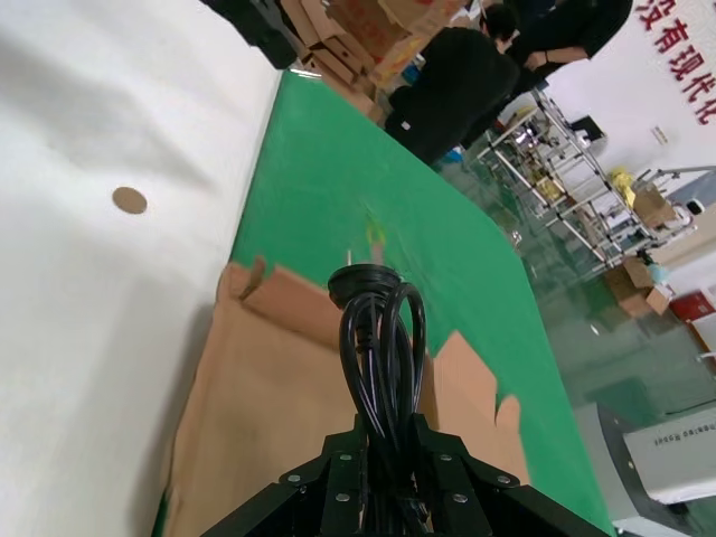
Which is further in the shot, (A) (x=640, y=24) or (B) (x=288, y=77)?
(A) (x=640, y=24)

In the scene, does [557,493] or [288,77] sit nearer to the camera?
[557,493]

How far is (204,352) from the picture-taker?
26.6 cm

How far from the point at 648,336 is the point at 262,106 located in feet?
17.982

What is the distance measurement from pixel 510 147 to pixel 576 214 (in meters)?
1.099

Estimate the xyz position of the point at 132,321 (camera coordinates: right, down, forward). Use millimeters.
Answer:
(-155, 34, 297)

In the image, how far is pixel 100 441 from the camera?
247mm

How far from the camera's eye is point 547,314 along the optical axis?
10.570 ft

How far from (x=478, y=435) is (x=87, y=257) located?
0.390 meters

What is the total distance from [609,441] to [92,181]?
2291 mm

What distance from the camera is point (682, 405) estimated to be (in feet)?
13.703

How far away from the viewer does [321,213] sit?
512 millimetres

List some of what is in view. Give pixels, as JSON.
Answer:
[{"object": "moulded plug", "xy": [365, 283]}]

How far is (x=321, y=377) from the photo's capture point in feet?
1.234

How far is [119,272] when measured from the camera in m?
0.310

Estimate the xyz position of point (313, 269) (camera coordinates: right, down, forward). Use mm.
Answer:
(-48, -2, 450)

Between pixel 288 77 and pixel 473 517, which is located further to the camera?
pixel 288 77

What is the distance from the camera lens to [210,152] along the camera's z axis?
0.445m
